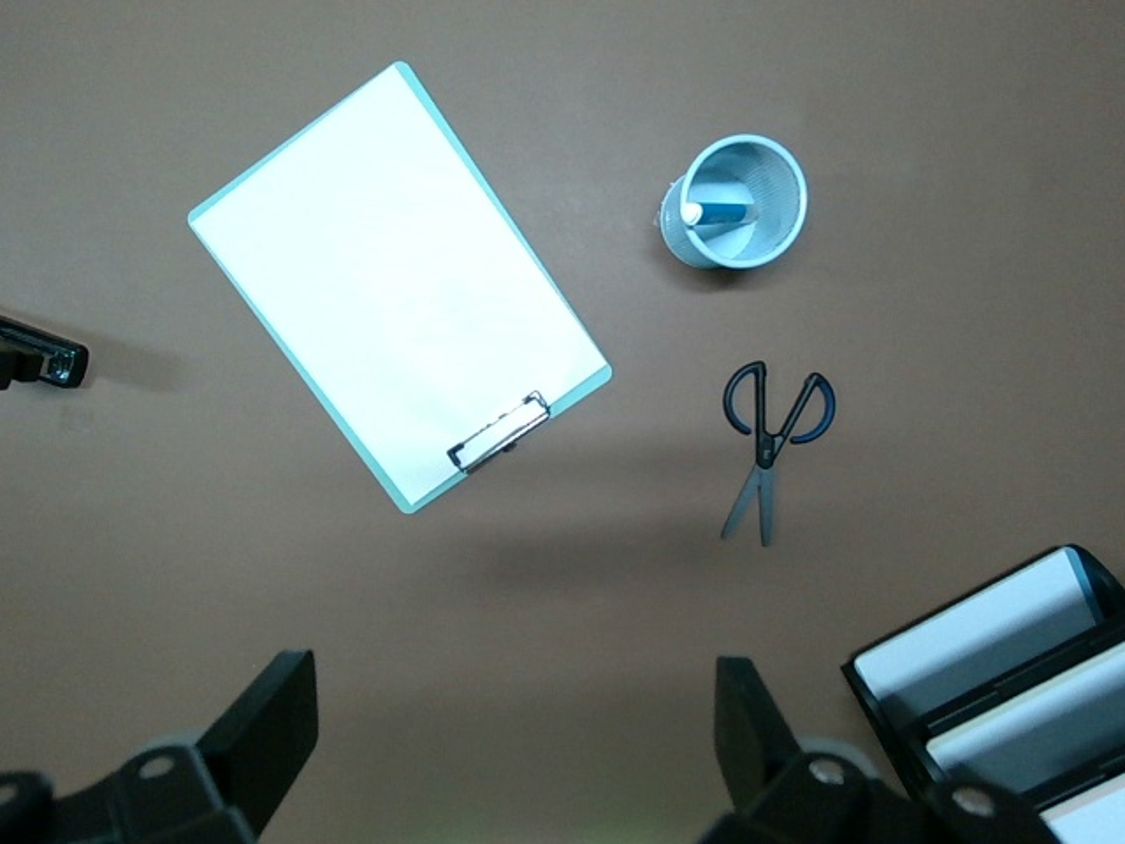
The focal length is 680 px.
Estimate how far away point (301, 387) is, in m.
0.58
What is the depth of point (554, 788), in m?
0.64
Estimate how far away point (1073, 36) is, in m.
0.55
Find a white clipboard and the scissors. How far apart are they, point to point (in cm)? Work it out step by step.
White clipboard: pixel (370, 245), depth ≈ 56.4 cm
Scissors: pixel (767, 443), depth ≈ 59.4 cm
Gap across the image ≈ 37.7 cm
Depth gap = 59.4 - 56.4 = 3.0 cm
Total distance = √(gap across the image² + depth gap²) = √(37.7² + 3.0²) = 37.8 cm
